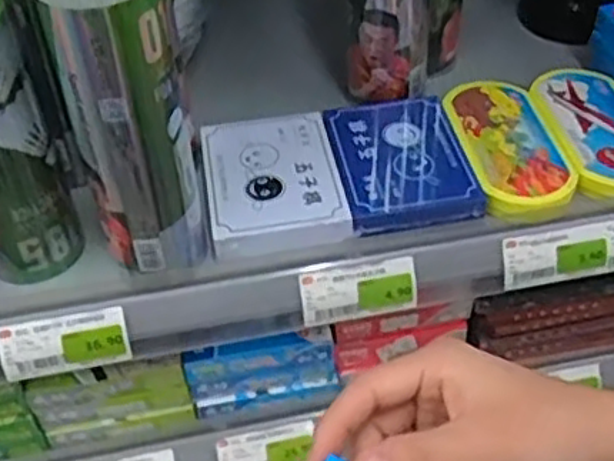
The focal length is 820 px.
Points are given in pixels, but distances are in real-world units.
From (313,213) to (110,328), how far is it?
6.08 inches

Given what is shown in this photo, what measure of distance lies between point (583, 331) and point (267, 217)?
0.310 meters

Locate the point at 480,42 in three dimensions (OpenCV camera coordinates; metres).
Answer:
(0.174, -0.189, 0.801)

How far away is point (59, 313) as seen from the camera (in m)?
0.547

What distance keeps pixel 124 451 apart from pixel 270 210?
0.253 m

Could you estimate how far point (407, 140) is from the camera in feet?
2.027

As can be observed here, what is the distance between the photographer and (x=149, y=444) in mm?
682

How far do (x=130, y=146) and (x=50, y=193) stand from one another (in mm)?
91

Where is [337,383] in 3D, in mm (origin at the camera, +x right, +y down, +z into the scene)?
(26, 125, 681)

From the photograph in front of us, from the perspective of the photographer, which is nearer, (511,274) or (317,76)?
(511,274)

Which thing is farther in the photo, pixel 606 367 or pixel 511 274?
pixel 606 367

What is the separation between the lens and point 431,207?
0.569 metres

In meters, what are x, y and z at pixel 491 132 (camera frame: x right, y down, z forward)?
(0.144, -0.077, 0.623)

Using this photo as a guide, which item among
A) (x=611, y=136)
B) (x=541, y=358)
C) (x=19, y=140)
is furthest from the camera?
(x=541, y=358)

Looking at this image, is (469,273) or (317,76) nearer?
(469,273)

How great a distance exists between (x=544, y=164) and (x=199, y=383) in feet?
1.031

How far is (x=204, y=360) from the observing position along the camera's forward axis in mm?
632

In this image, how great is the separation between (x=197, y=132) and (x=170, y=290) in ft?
0.446

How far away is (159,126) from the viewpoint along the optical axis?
18.77 inches

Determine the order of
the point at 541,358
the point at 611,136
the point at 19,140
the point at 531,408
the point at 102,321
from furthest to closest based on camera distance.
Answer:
1. the point at 541,358
2. the point at 611,136
3. the point at 102,321
4. the point at 19,140
5. the point at 531,408

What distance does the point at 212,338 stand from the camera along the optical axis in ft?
1.900

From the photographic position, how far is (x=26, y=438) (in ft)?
2.147

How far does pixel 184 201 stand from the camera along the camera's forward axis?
1.756 feet
